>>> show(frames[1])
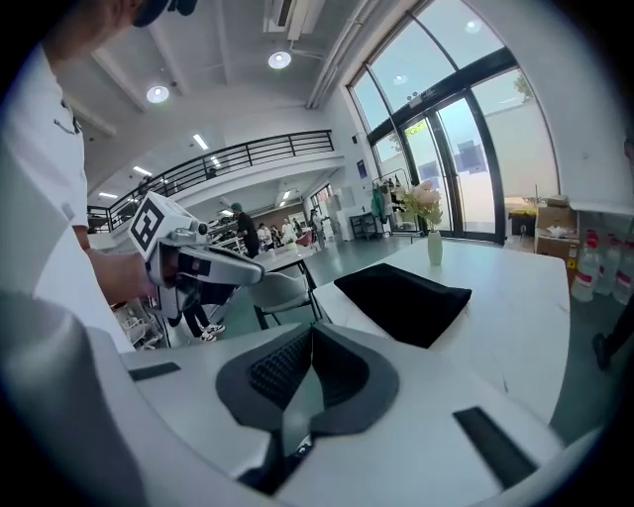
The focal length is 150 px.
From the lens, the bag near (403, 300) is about 0.34 m away.
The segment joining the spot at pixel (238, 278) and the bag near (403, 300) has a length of 0.38 m.
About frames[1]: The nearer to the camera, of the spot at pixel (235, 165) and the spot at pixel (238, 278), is the spot at pixel (238, 278).
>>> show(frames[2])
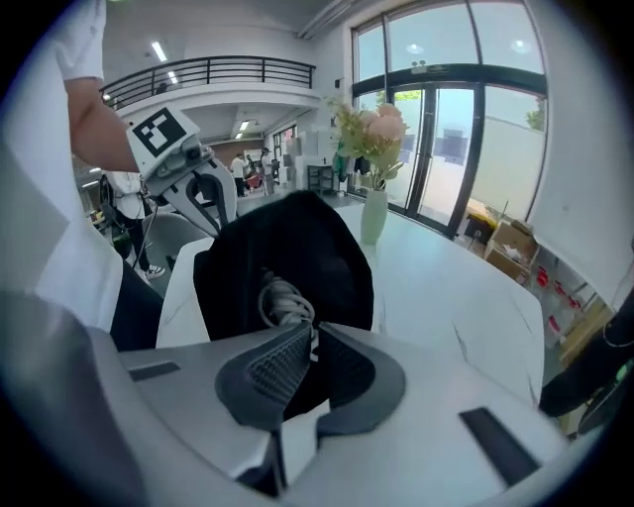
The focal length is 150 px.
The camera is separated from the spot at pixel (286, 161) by 4.22 m.
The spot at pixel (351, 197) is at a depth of 3.56 m.
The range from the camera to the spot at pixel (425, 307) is 0.20 m.
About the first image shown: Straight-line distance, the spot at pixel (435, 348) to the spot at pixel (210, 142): 5.58 m.
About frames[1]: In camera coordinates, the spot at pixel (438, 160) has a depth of 2.06 m.
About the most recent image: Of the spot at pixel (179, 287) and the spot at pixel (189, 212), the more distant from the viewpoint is the spot at pixel (179, 287).
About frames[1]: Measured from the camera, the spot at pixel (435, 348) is 0.21 m away.
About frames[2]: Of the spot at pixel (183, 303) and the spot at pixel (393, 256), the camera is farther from the spot at pixel (393, 256).
